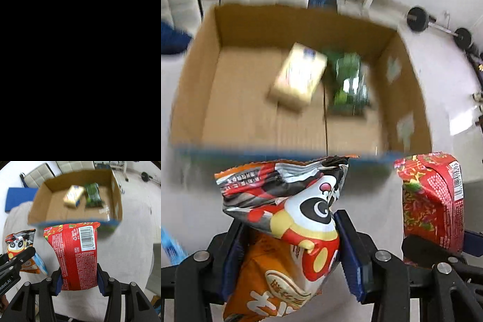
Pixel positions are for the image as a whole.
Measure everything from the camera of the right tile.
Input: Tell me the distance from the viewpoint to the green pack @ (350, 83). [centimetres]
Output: about 33.8 centimetres
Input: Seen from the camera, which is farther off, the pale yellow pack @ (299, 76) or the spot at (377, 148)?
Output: the spot at (377, 148)
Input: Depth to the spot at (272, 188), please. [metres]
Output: about 0.093 metres
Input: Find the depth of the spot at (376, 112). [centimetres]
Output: about 39.1 centimetres
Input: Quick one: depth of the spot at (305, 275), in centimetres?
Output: about 7.8 centimetres
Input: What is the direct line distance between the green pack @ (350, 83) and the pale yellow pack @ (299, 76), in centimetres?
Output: about 8.4 centimetres
